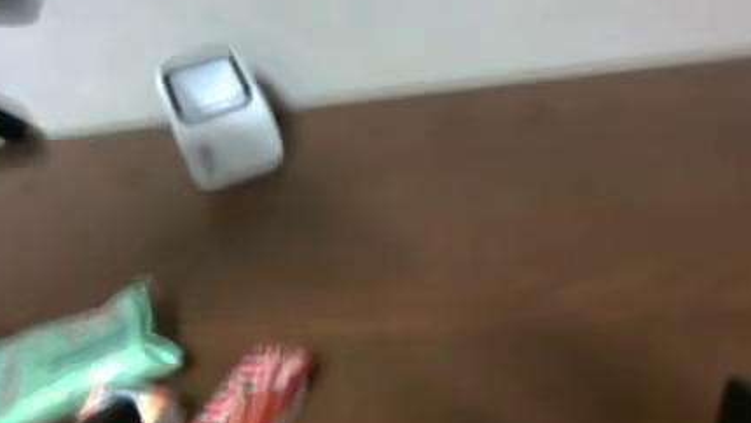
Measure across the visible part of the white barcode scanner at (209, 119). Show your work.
True size ≈ 8.5 cm
Edges: (173, 132), (265, 99)
Apparent size = √((265 − 173)² + (132 − 99)²) = 98 px
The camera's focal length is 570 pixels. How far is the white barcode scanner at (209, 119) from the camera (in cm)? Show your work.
Depth = focal length × true size / apparent size = 570 × 8.5 / 98 = 49.4 cm
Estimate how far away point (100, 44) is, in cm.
59.5
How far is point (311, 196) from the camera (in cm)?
50.0
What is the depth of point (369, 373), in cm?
34.9
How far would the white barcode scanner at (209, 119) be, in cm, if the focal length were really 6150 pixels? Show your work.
Depth = focal length × true size / apparent size = 6150 × 8.5 / 98 = 533.4 cm
